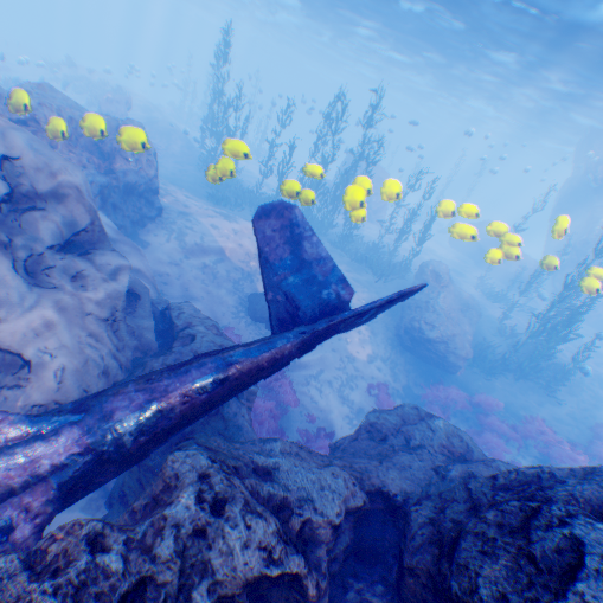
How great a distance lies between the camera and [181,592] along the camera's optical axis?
306 centimetres

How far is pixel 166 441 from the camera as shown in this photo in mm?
5475

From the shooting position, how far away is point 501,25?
1904cm

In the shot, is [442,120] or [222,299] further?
[442,120]

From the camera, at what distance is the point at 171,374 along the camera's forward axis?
188 inches

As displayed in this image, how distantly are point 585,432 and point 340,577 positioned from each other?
16.8 m

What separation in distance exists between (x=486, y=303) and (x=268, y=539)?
24.1 meters

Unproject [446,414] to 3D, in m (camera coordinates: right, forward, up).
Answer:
(5.66, 15.11, -4.46)

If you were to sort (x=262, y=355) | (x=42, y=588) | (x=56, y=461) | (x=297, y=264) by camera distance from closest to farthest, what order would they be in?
(x=42, y=588) < (x=56, y=461) < (x=262, y=355) < (x=297, y=264)

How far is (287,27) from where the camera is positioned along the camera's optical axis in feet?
138

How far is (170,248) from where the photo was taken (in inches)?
513

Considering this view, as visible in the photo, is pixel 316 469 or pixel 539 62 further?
pixel 539 62

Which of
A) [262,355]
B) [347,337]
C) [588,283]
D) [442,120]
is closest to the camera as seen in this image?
[262,355]

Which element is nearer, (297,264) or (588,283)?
(297,264)

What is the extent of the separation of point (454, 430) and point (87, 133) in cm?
945

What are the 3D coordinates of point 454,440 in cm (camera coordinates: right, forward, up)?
(265, 669, -243)

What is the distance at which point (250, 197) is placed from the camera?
22571mm

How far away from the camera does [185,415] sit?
474cm

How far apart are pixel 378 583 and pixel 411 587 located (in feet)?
2.96

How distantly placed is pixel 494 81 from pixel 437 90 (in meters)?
14.2

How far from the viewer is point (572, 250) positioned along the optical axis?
2786cm

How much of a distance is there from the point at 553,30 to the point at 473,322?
531 inches

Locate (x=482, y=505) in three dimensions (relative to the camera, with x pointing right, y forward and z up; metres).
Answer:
(1.77, 3.76, -2.00)
